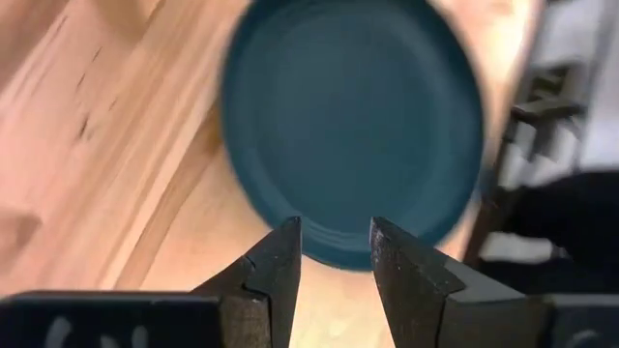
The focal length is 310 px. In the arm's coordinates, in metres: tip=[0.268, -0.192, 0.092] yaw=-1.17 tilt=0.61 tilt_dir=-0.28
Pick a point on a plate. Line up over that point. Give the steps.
Plate: at (353, 126)
Where the gripper would land: (259, 221)
Error right in the picture ≈ 0.076 m
Error up in the picture ≈ 0.076 m
Picture right, in the arm's axes = (cos(yaw), sin(yaw)) = (cos(-1.17), sin(-1.17)) = (0.390, -0.921)
Picture up, in the arm's axes = (-sin(yaw), cos(yaw)) = (0.921, 0.390)
Move = error right * picture right + error up * picture up = 0.076 * (0.390, -0.921) + 0.076 * (0.921, 0.390) = (0.100, -0.040) m
New position = tip + move = (0.268, -0.192) + (0.100, -0.040) = (0.368, -0.232) m
Distance to move = sqrt(0.100^2 + (-0.040)^2) = 0.108 m
Lined up before moving (within 0.02 m)? 0.108 >= 0.02, so no
